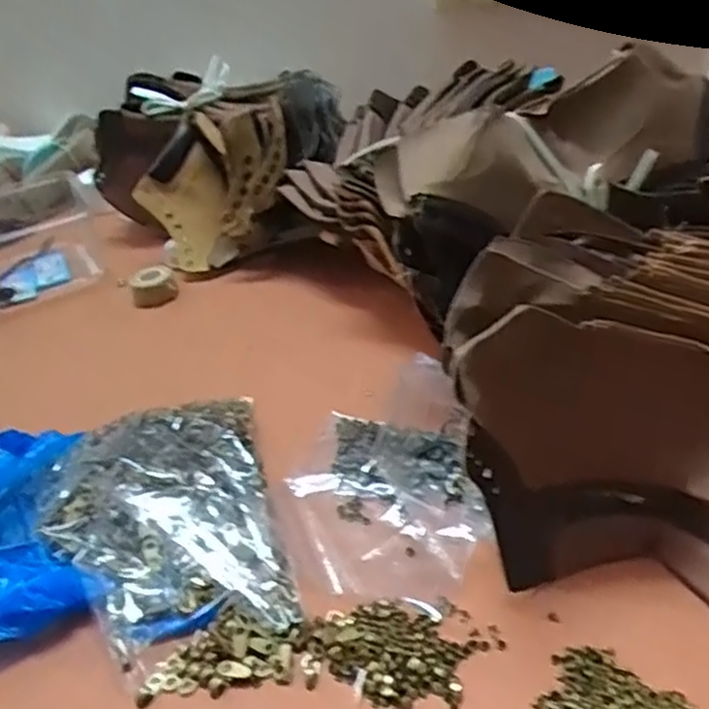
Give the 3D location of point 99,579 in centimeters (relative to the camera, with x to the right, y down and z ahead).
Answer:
(-15.3, 13.5, 42.6)

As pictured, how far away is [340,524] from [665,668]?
0.203m

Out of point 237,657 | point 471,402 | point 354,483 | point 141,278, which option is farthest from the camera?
point 141,278

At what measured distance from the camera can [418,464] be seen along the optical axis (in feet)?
1.602

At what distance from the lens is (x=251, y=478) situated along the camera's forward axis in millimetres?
488

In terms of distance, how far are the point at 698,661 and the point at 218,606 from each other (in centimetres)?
25.6

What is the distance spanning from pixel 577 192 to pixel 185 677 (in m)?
0.438

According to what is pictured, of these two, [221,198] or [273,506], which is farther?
[221,198]

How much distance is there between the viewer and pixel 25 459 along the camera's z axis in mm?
532

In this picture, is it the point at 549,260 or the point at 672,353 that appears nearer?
the point at 672,353

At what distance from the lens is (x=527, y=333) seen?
0.360 m

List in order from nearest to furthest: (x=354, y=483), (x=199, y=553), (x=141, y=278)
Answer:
(x=199, y=553) → (x=354, y=483) → (x=141, y=278)

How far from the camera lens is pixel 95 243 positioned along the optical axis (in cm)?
93.6

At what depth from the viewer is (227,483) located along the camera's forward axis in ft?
1.633

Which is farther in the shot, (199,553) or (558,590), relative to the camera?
(199,553)

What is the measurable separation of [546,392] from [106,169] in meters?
0.698

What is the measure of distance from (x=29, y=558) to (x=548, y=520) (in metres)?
0.339

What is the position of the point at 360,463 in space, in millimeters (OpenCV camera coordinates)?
(4, 76, 498)

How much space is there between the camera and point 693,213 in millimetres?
415

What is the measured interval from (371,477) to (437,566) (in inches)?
3.39

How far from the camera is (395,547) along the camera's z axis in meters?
0.437

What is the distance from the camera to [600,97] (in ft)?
1.833

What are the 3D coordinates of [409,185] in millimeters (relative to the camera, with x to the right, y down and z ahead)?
(38, -118, 495)
